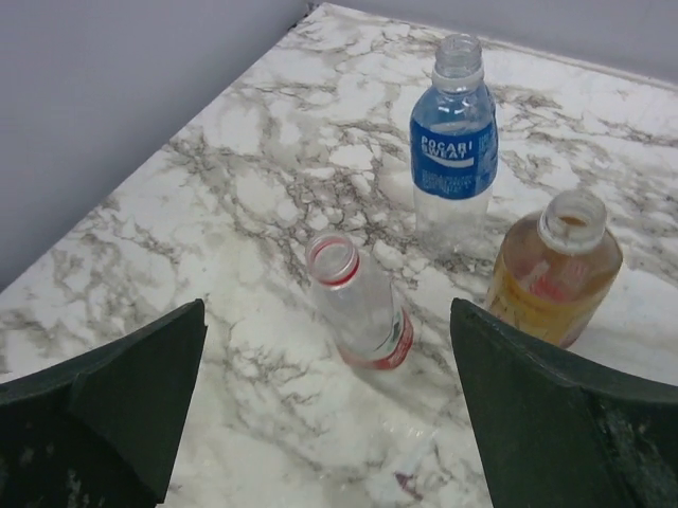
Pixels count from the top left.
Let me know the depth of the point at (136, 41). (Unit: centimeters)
Around 54.1 centimeters.
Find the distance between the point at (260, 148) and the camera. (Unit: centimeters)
About 54.8 centimeters from the camera.
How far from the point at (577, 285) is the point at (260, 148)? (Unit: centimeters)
Roughly 43.3 centimeters.
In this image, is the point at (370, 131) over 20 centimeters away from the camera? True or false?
true
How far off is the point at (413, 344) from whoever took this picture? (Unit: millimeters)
Roughly 376 millimeters from the viewpoint.
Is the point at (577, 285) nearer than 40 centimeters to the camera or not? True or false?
true
